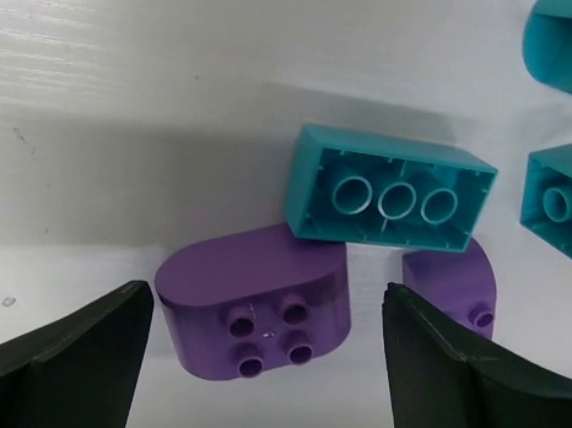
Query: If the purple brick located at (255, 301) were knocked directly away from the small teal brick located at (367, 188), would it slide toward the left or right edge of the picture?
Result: left
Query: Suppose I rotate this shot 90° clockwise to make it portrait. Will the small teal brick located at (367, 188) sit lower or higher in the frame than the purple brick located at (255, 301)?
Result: lower
